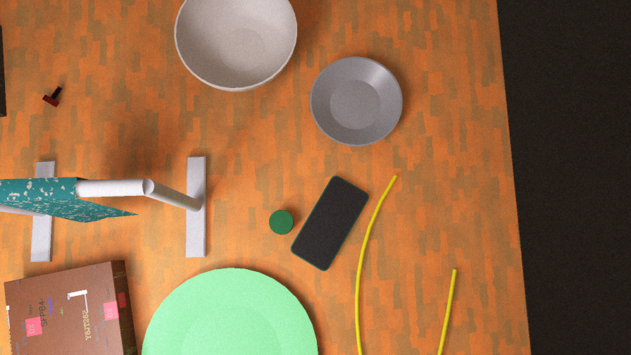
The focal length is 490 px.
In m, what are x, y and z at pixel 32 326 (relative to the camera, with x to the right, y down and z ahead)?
(-0.410, 0.215, 0.706)

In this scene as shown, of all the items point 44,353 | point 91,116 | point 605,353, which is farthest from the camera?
point 605,353

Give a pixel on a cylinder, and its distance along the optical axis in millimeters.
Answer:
(281, 222), 757 millimeters

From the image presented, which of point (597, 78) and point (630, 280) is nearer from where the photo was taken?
point (630, 280)

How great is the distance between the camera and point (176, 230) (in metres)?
0.78

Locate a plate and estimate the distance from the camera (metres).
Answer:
(355, 101), 0.805 metres

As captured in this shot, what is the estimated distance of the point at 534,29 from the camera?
1818mm

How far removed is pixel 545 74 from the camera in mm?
1791

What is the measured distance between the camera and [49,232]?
76.7cm

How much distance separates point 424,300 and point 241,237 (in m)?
0.30

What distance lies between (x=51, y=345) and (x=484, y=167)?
0.71 meters

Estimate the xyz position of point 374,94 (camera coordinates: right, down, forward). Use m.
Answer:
(0.097, -0.138, 0.807)

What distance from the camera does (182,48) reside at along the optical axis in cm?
76.2

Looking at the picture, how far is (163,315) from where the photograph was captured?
0.74 metres

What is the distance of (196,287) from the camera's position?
2.462 ft

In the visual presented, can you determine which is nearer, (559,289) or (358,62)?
(358,62)

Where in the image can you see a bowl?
(235, 41)

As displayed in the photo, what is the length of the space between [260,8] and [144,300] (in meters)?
0.51

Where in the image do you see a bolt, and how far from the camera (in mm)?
(53, 97), 796 mm

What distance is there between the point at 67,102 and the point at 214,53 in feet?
0.84

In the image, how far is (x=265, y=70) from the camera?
80.8 centimetres
